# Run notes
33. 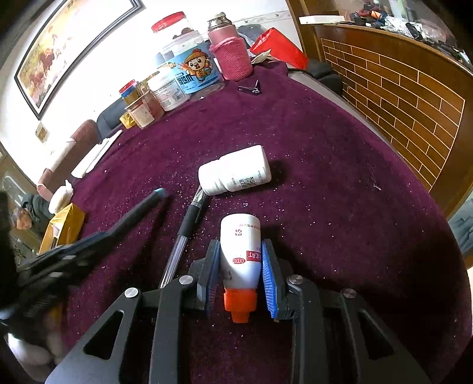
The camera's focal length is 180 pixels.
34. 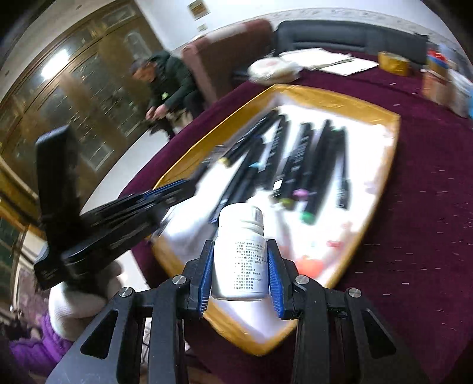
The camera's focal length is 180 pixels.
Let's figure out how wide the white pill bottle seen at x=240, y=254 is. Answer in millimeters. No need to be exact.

Approx. 32 millimetres

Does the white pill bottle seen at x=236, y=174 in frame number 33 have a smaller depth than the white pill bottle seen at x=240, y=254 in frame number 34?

No

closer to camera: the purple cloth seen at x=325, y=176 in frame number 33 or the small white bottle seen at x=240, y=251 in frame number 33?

The small white bottle

